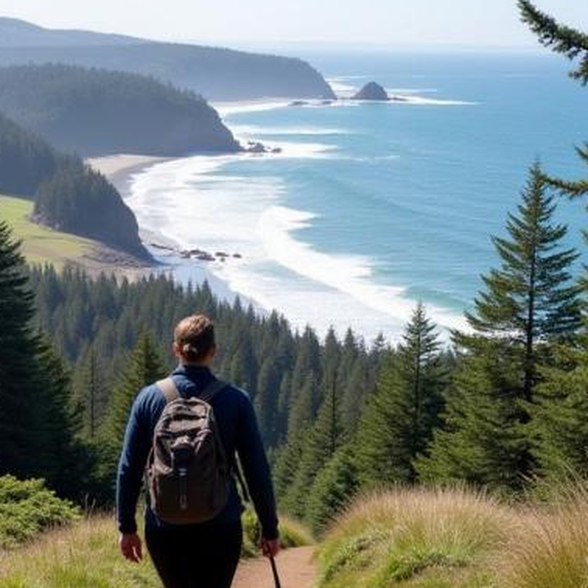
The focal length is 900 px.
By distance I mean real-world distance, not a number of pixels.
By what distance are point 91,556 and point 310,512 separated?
134 ft

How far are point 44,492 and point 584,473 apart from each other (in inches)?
497

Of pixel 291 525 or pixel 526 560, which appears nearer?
pixel 526 560

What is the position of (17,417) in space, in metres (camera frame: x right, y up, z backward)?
(-10.31, -4.63, -32.70)

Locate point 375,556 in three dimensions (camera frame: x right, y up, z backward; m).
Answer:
(0.84, -2.73, -9.21)

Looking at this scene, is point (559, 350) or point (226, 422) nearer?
point (226, 422)

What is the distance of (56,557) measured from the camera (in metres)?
8.53

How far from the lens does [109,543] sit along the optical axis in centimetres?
1066

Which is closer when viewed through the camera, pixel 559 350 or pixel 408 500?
pixel 408 500

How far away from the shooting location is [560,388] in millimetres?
20568

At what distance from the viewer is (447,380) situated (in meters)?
41.9

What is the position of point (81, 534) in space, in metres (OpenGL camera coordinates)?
(-2.77, -3.13, -11.35)

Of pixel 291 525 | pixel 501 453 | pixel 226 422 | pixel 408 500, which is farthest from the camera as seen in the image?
pixel 501 453

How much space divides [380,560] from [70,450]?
31.6 m

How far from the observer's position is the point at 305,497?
59137 mm

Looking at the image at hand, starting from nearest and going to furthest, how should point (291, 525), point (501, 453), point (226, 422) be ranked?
point (226, 422), point (291, 525), point (501, 453)

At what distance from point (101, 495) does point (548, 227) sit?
2202cm

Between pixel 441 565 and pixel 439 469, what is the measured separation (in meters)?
24.7

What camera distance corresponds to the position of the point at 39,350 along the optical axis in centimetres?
3474

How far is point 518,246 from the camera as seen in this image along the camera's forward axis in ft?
101

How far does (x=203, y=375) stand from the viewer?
5.05m

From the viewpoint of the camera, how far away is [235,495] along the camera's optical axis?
5.11 m

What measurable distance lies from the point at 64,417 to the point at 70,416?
2.99 feet
